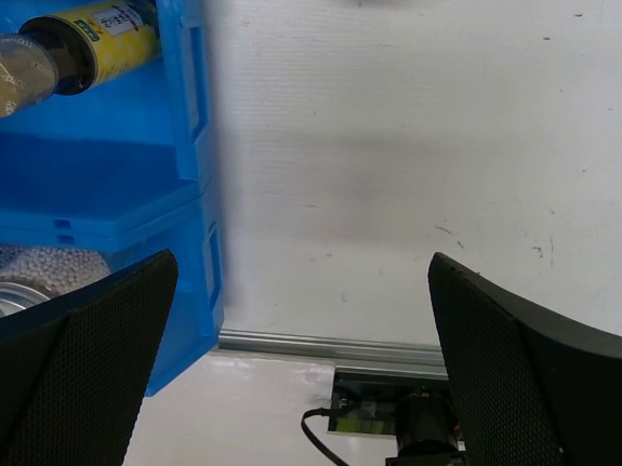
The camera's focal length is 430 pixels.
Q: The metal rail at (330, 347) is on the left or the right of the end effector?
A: right
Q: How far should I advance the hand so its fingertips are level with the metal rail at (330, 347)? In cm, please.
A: 9.1
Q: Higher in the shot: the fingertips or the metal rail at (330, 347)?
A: the fingertips
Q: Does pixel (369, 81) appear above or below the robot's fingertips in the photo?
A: above
